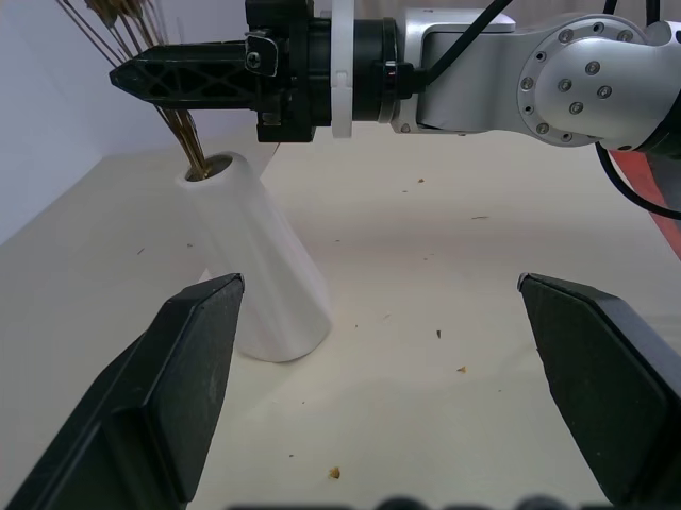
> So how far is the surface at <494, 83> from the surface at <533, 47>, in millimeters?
22mm.
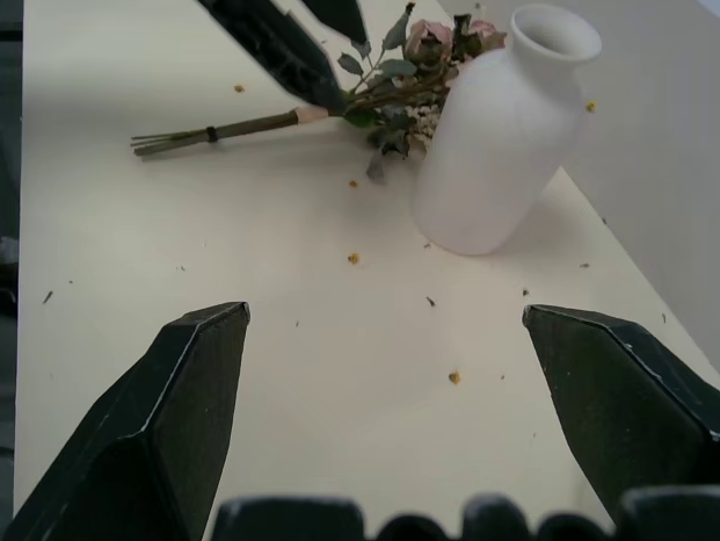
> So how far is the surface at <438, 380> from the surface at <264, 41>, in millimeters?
201mm.
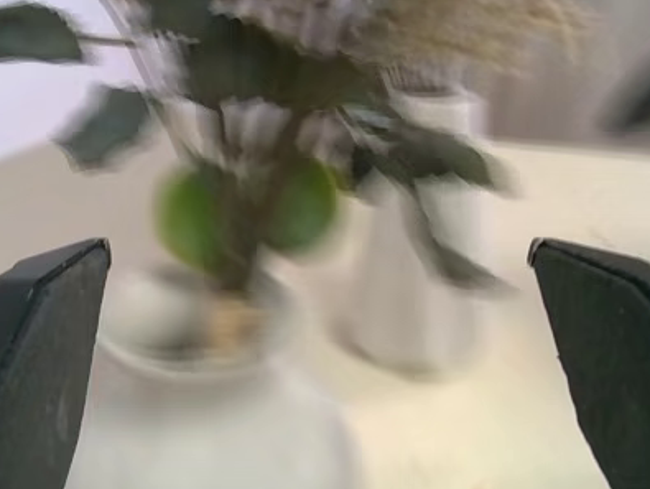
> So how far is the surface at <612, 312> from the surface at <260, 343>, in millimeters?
86mm.
